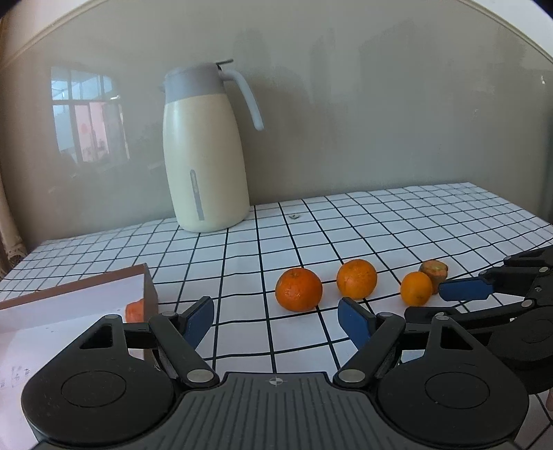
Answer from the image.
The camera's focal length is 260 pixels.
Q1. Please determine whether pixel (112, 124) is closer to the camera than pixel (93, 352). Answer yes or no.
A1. No.

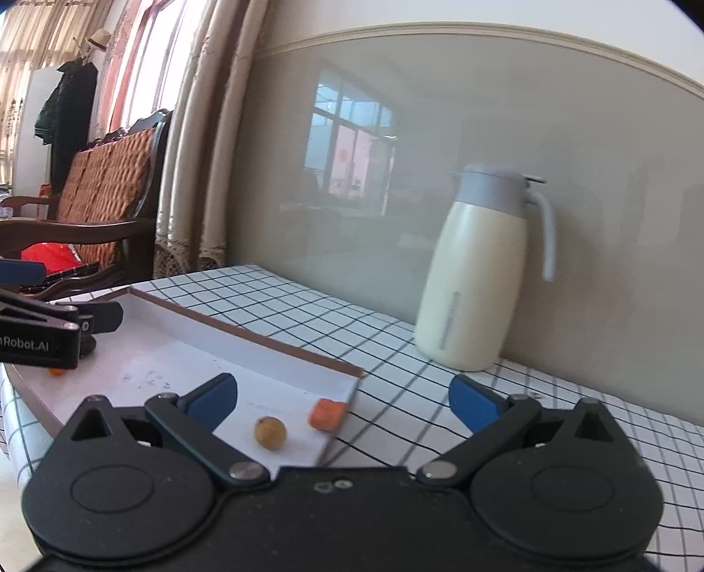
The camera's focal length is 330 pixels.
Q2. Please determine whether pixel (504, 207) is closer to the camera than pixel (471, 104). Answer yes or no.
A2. Yes.

